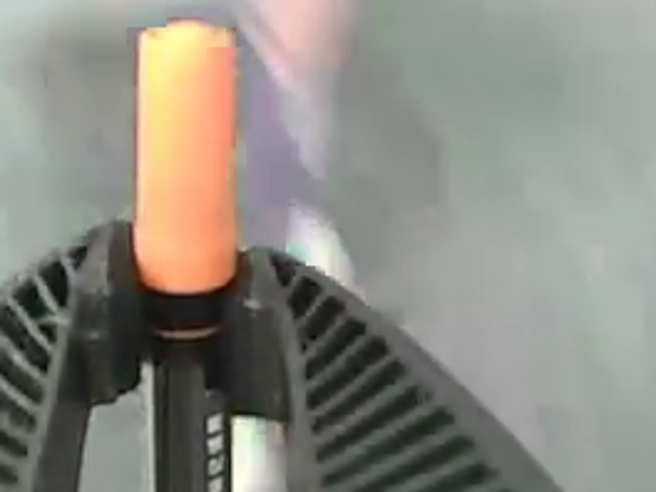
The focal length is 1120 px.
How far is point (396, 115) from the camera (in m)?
0.375
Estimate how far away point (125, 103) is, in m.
0.386
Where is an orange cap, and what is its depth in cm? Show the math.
Position in the image: (187, 229)
Edge pixels: (137, 159), (232, 159)
Size in the image = 232 - 137 = 95 px
Real size ~ 1.1 cm
Depth = focal length * real size / size in the image = 1120 * 1.1 / 95 = 13.0 cm
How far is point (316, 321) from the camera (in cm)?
11.9
